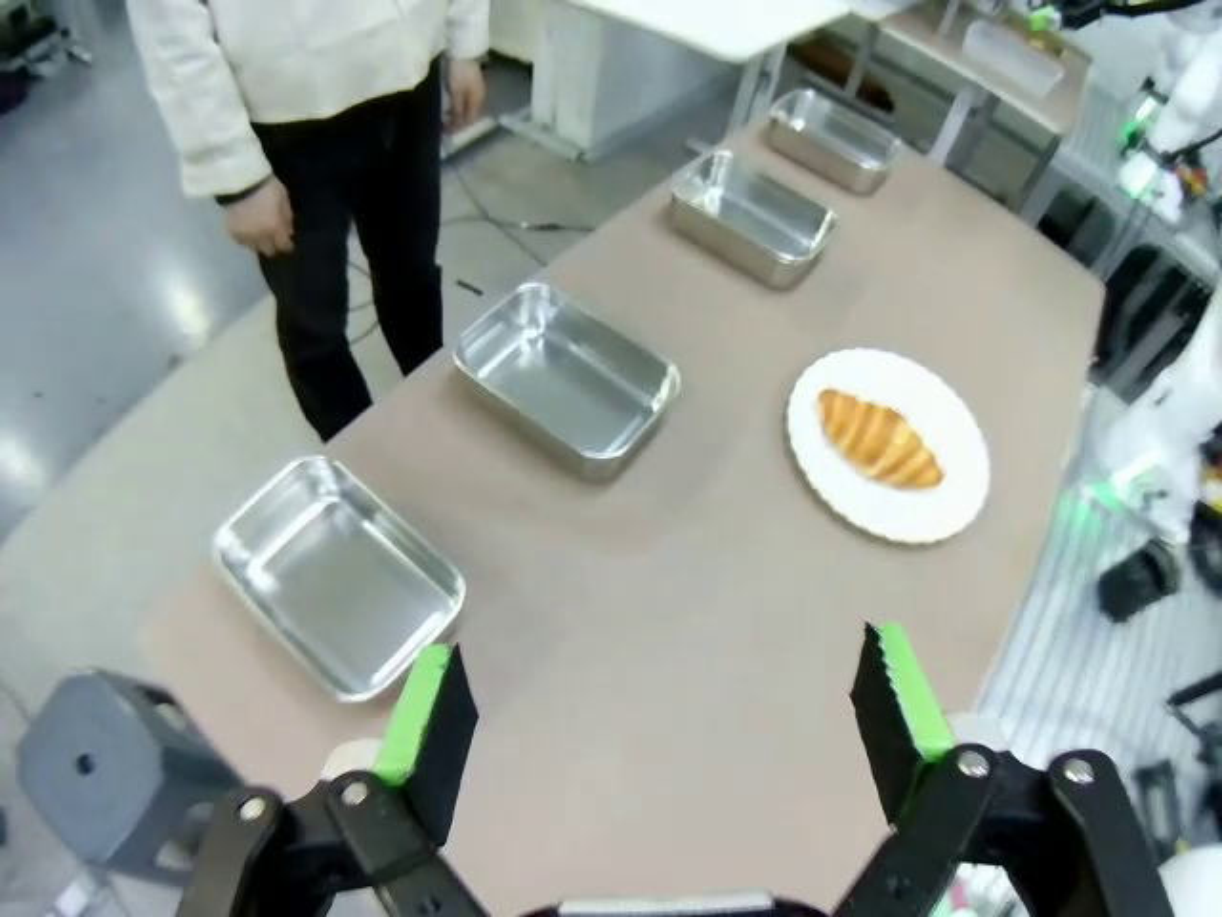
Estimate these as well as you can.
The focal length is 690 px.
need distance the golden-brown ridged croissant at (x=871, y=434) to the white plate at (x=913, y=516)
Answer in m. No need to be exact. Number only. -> 0.09
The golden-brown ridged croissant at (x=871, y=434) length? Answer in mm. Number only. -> 134
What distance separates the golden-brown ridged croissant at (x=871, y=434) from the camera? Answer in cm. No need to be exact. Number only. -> 63
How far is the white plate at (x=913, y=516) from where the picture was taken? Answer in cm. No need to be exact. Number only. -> 61
